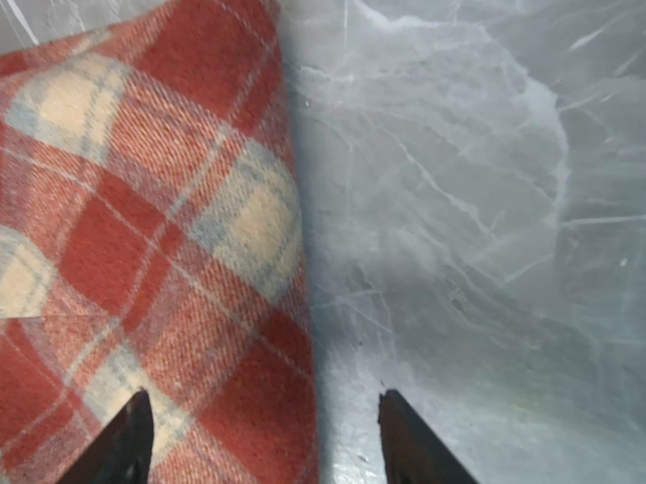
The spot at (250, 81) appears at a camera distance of 12.5 cm.
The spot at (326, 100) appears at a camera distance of 15.5 cm.
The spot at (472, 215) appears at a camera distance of 14.5 cm.
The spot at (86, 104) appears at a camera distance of 11.5 cm.
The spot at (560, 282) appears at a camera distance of 14.0 cm.
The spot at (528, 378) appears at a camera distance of 14.2 cm.
